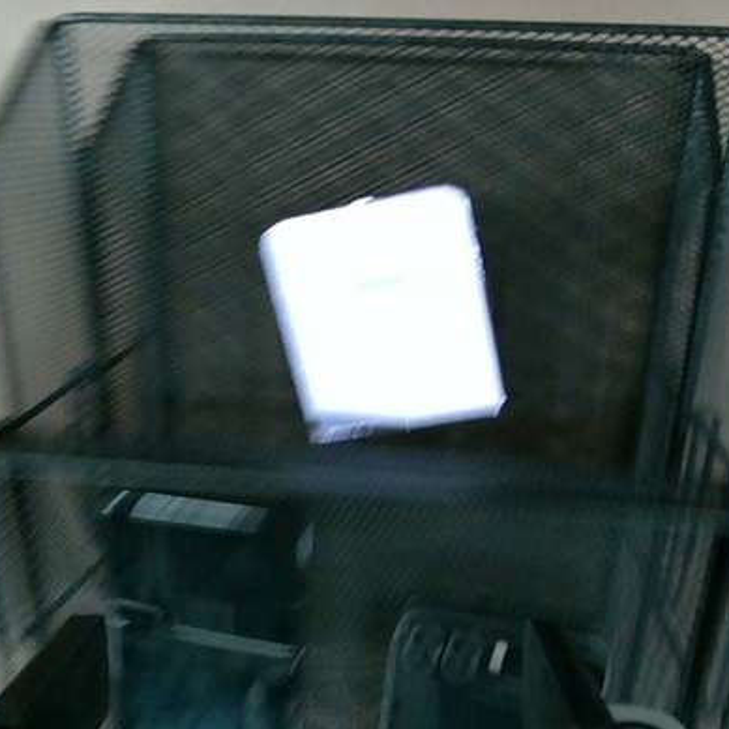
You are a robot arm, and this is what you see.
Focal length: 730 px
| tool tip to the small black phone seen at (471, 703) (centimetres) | 11 |
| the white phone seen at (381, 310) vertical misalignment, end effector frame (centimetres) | up 7 |
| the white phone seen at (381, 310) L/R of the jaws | right |
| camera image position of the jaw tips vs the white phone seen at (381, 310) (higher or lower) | lower |
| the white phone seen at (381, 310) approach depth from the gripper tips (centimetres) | 12 |
